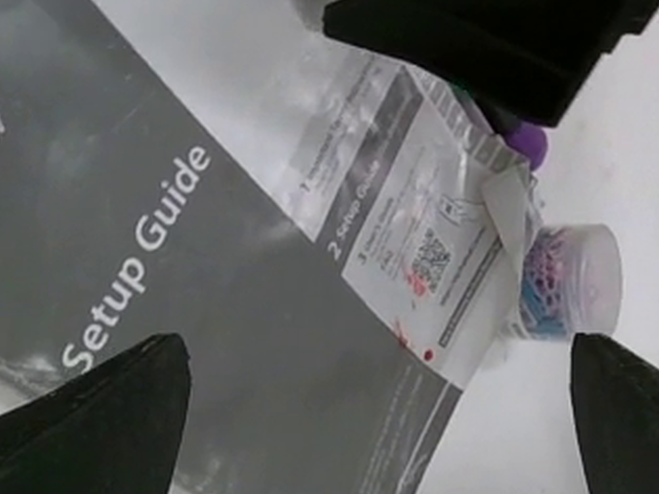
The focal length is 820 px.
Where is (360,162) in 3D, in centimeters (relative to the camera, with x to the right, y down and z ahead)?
(1.2, -3.0, 29.4)

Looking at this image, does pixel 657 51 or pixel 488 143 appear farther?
pixel 657 51

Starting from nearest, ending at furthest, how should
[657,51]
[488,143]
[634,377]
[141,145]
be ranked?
1. [634,377]
2. [141,145]
3. [488,143]
4. [657,51]

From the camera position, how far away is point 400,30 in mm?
247

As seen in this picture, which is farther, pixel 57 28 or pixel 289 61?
pixel 289 61

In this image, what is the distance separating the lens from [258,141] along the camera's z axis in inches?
10.11

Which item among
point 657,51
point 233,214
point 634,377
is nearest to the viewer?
point 634,377

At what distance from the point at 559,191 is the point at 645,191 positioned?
0.580 feet

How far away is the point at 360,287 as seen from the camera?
29.7cm

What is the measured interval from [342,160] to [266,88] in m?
0.041

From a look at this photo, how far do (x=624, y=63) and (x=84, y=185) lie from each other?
47.5 centimetres

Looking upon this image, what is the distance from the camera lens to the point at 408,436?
320mm

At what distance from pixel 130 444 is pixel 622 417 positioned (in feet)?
0.235

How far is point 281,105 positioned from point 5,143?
92 millimetres

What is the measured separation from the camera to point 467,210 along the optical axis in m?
0.342

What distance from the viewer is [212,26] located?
0.243 m

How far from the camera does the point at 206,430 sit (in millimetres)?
250

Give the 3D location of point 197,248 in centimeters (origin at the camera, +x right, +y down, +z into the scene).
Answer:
(-3.8, 0.0, 24.2)

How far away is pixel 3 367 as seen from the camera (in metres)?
0.200

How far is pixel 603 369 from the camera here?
0.121 metres

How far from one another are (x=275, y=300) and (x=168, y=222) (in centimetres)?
5.0

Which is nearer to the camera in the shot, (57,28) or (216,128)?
(57,28)

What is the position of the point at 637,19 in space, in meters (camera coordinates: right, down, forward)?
(0.084, -0.062, 0.216)
